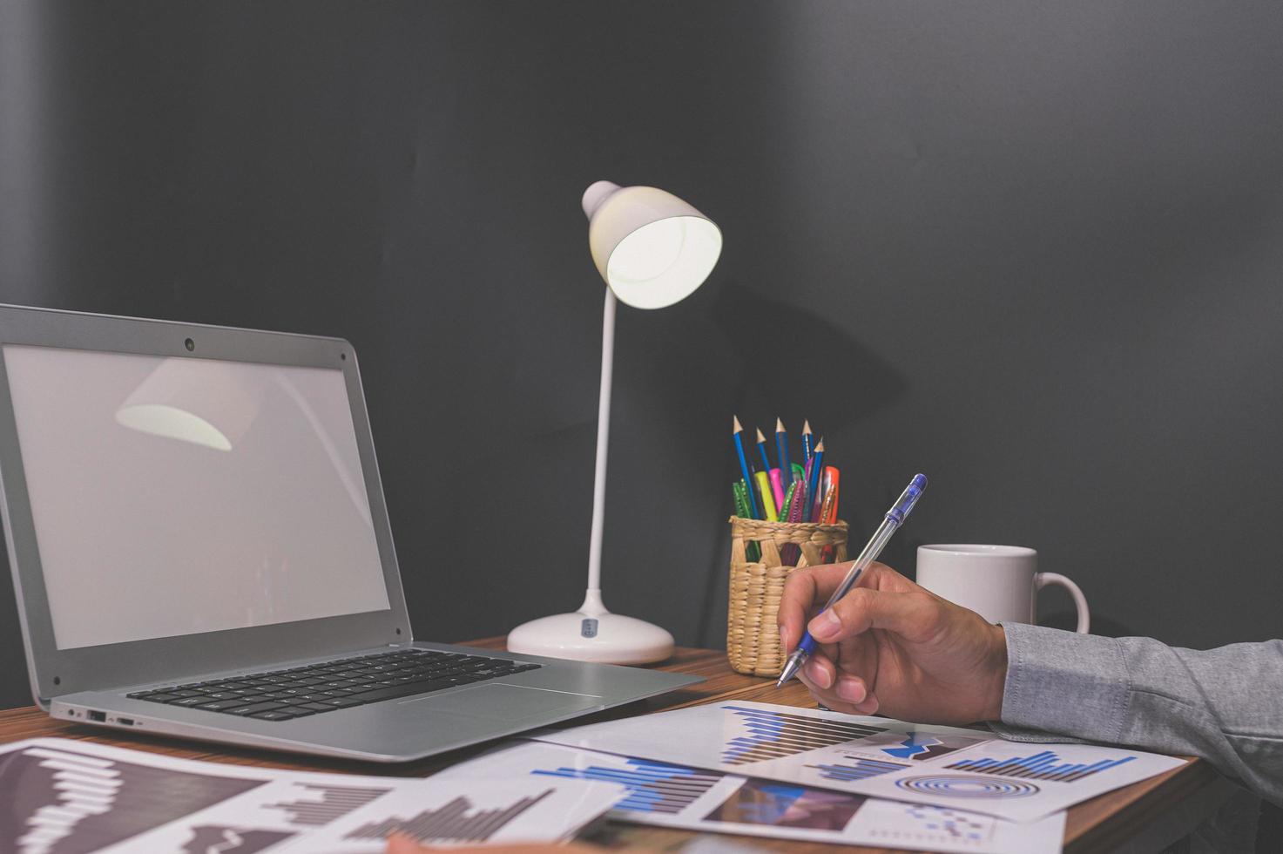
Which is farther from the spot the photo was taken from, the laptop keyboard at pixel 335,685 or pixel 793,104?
pixel 793,104

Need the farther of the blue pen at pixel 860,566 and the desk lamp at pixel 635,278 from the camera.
the desk lamp

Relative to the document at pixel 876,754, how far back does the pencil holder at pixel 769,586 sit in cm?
24.5 centimeters

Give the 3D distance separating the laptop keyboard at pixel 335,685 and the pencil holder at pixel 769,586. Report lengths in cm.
29.9 centimeters

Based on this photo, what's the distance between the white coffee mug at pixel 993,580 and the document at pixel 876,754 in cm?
21.0 centimeters

